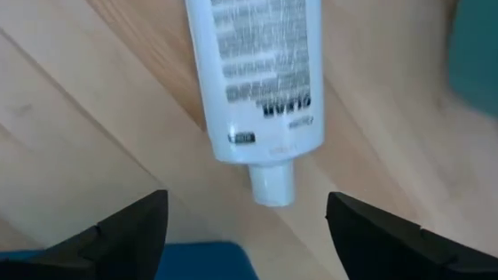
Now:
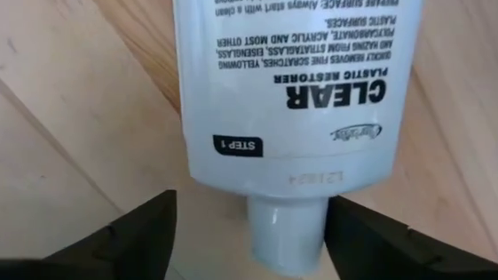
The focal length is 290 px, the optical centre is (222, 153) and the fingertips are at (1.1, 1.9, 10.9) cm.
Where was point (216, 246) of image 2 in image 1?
[227, 202]
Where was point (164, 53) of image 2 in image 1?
[184, 86]
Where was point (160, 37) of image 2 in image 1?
[181, 78]
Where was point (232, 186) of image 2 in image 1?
[240, 160]
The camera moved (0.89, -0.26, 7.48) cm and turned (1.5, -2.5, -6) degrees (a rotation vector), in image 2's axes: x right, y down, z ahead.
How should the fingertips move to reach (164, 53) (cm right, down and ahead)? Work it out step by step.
Same point in image 1: (184, 86)
Lens distortion: small
Corrected for the turn = (184, 86) rotated by (-1.5, 2.5, 6) degrees = (204, 91)
Shift in x = 204 - 164 = 40 px
Pixels from centre = 204 - 222 = -18 px
Depth = (focal length * move right - pixels from centre * move ahead) / shift = (290 * 0.89 - (-18) * 7.48) / 40 = (258.1 - (-134.64)) / 40 = 392.74 / 40 = 9.8 cm
Right of the camera = (x - centre x) * depth / focal length = (164 - 222) * 9.8 / 290 = -2.0 cm
Down from the camera = (y - centre y) * depth / focal length = (53 - 153) * 9.8 / 290 = -3.4 cm
From the fingertips = (right, down, depth) - fingertips = (-2.0, -3.4, 9.8) - (1.1, 1.9, 10.9) = (-3.1, -5.3, -1.1) cm
Between the fingers? no
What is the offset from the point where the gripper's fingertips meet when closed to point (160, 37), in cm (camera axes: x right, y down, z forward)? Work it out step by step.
Same point in image 1: (181, 78)
Lens distortion: small
Corrected for the turn = (181, 78) rotated by (-1.5, 2.5, 6) degrees = (202, 83)
Shift in y = 83 - 37 = 46 px
Pixels from centre = 83 - 153 = -70 px
Depth = (focal length * move down - pixels from centre * move ahead) / shift = (290 * (-0.26) - (-70) * 7.48) / 46 = (-75.4 - (-523.6)) / 46 = 448.2 / 46 = 9.7 cm
Right of the camera = (x - centre x) * depth / focal length = (160 - 222) * 9.7 / 290 = -2.1 cm
Down from the camera = (y - centre y) * depth / focal length = (37 - 153) * 9.7 / 290 = -3.9 cm
From the fingertips = (right, down, depth) - fingertips = (-2.1, -3.9, 9.7) - (1.1, 1.9, 10.9) = (-3.2, -5.8, -1.2) cm
Between the fingers? no
